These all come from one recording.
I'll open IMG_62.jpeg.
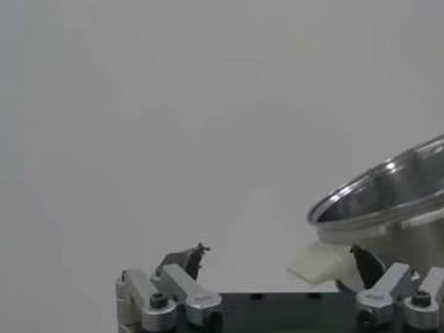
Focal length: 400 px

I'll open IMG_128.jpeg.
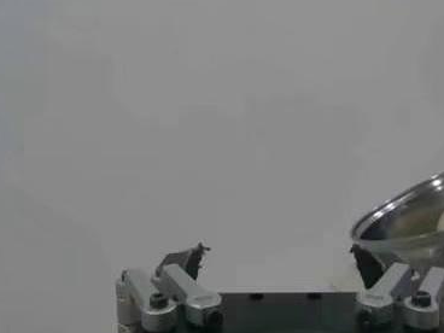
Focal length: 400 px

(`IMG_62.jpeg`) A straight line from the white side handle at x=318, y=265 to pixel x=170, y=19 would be 51.0 centimeters long.
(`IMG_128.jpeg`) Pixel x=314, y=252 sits 67.1 centimeters from the camera.
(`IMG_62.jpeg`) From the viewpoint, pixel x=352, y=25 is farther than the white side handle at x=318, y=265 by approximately 38.4 centimeters.
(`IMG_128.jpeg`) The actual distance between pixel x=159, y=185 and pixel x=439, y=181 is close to 42.7 centimeters.
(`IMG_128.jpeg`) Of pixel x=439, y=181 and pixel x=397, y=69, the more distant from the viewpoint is pixel x=397, y=69.
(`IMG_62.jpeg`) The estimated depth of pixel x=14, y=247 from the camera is 64.5 centimeters.
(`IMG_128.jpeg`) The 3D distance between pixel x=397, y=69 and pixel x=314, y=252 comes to 36.6 centimeters.
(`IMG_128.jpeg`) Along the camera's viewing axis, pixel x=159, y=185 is 67.6 centimeters out.
